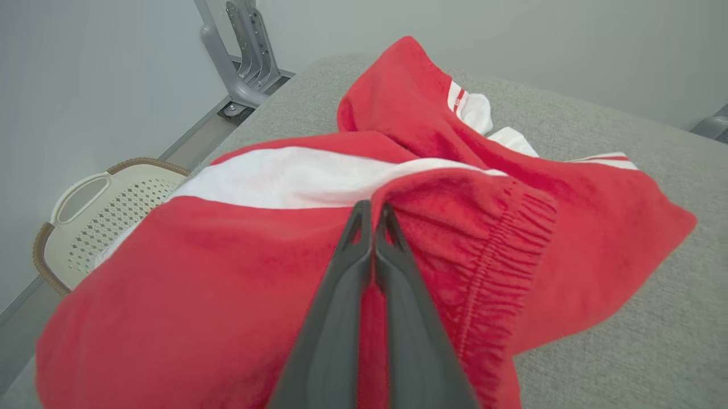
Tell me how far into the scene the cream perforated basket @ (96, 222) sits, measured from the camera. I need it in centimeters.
~47.8 cm
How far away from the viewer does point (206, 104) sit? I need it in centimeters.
~65.8 cm
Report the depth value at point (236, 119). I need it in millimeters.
~759 mm
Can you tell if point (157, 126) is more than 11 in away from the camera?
yes
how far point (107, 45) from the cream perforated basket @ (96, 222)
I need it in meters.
~0.302 m
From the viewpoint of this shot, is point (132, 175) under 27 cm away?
no
